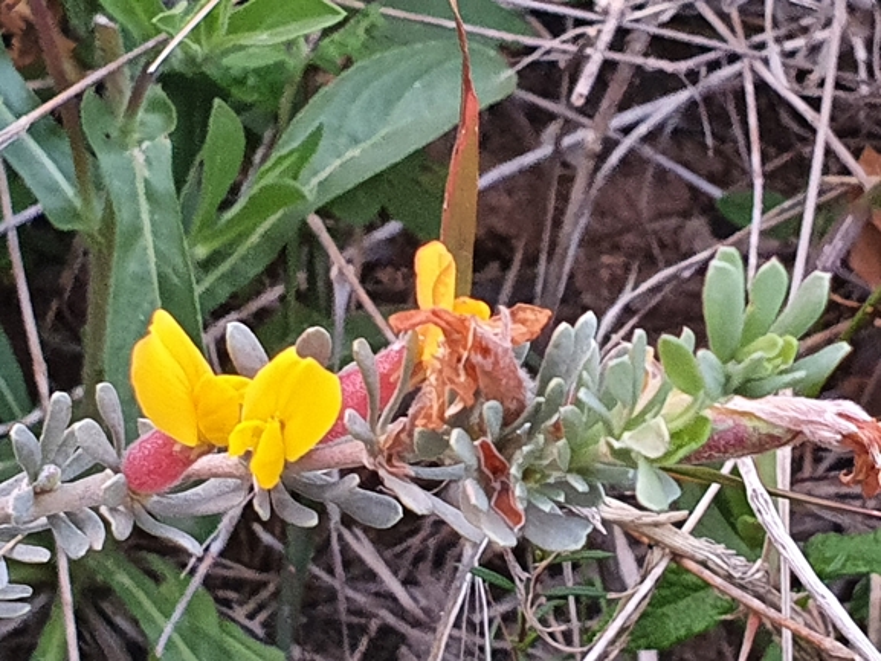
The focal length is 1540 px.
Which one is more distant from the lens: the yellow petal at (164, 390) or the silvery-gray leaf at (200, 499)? The silvery-gray leaf
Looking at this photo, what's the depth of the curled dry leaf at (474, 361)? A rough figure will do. 128 mm
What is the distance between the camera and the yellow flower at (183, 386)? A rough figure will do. 131 mm
